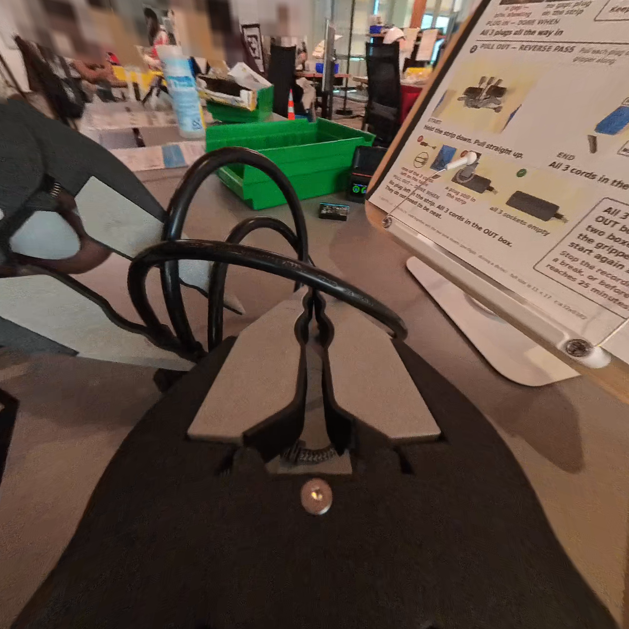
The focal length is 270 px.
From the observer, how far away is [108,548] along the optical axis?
0.05 metres

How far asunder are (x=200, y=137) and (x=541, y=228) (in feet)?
3.28

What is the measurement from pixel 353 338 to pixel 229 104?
1144mm

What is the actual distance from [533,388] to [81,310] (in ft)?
1.15

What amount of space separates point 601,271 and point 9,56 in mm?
7209

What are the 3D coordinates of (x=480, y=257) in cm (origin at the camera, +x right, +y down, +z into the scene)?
(14.3, -5.0, 22.9)

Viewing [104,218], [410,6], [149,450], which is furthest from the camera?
[410,6]

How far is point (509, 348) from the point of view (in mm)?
282

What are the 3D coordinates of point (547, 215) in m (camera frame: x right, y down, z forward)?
(0.177, -0.076, 0.201)

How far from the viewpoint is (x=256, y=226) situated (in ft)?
0.62

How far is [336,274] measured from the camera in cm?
37.3

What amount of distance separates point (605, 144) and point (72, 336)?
0.34 metres

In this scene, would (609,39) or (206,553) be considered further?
(609,39)

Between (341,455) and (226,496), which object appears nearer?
(226,496)

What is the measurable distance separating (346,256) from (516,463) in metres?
0.37

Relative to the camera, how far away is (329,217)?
487mm

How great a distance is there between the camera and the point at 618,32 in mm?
181

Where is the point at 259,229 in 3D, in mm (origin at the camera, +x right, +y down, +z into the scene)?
(-93, -147, 456)

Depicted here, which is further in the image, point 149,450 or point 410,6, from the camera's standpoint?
point 410,6

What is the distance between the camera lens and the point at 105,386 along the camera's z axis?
24.4cm

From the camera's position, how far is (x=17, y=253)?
0.442 feet

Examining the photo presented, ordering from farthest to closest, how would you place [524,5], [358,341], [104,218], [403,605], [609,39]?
[524,5]
[609,39]
[104,218]
[358,341]
[403,605]

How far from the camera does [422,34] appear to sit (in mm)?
3619
